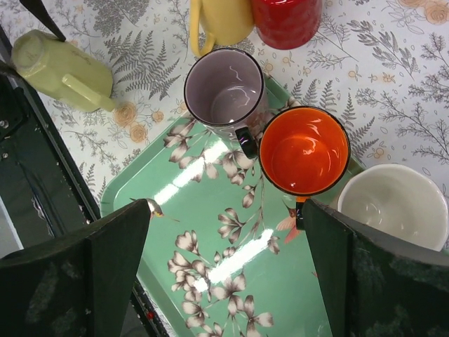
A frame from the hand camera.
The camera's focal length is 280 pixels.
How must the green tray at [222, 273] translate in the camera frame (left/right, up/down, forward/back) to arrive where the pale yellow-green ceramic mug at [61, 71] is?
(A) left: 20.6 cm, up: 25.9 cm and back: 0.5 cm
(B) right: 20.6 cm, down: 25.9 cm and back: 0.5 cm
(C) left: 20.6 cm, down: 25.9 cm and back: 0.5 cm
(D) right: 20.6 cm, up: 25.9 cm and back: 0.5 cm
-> A
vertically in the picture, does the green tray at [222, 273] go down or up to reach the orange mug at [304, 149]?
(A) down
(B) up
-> B
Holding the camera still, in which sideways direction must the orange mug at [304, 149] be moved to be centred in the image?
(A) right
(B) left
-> B
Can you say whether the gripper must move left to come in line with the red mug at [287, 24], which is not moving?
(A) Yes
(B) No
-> B
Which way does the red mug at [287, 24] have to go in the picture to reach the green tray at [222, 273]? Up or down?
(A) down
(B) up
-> A
